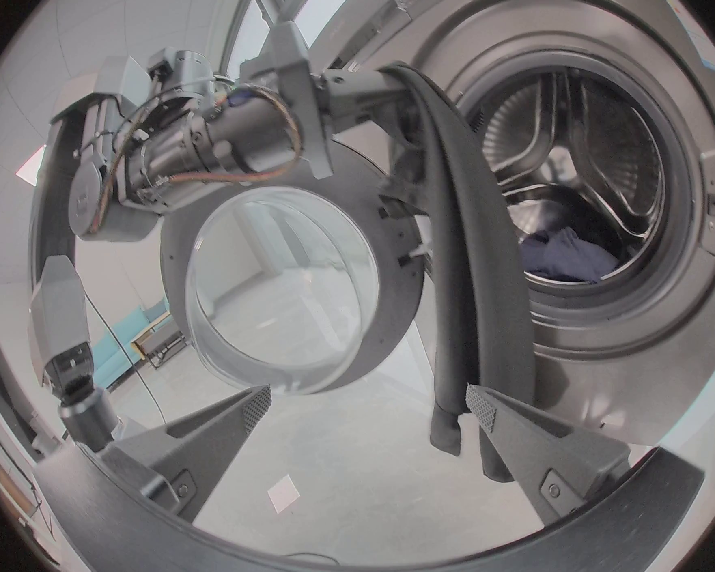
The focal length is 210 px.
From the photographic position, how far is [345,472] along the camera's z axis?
420 mm

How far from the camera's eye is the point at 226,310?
0.324 metres

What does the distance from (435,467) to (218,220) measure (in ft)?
2.031

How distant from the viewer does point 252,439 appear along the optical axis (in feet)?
1.968

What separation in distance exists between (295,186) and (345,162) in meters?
0.075

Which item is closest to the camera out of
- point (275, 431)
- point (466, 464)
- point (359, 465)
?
point (466, 464)

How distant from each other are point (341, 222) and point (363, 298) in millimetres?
119

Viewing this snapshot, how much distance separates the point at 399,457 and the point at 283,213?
560 millimetres

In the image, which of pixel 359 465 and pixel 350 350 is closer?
pixel 350 350

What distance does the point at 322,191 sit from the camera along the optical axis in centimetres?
26.5

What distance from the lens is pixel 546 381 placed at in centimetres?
26.6

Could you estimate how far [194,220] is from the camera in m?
0.255

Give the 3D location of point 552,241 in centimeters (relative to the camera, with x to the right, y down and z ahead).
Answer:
(33.0, -7.4, 27.1)

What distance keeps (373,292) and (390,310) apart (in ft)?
0.139

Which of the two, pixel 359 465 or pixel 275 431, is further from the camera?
pixel 275 431

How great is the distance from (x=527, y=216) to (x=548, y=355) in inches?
13.58

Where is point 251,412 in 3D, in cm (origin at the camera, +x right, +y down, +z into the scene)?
(-4.8, 5.7, 8.1)

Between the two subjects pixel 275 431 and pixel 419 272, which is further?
pixel 275 431

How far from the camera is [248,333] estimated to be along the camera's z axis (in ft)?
1.124

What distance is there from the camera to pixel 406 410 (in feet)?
1.700

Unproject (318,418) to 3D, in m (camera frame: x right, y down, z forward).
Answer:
(-0.127, 0.425, 0.606)

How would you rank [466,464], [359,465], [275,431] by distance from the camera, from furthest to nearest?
1. [275,431]
2. [359,465]
3. [466,464]

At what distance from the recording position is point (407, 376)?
621mm
